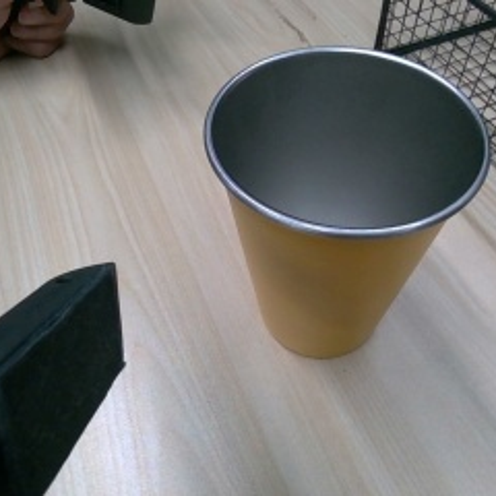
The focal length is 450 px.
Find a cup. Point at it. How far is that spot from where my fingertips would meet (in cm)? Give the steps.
Where the fingertips would meet: at (316, 274), depth: about 11.2 cm
Cup: at (350, 149), depth: about 18.8 cm
Forward = object depth - fingertip depth = 18.8 - 11.2 = 7.6 cm
Right of the fingertips: about 2.0 cm
Down from the fingertips: about -4.7 cm
Distance = sqrt(forward^2 + right^2 + down^2) = sqrt(7.6^2 + 2.0^2 + (-4.7)^2) = 9.2 cm
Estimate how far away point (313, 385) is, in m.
0.203
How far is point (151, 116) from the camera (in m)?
0.309
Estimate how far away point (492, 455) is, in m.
0.186
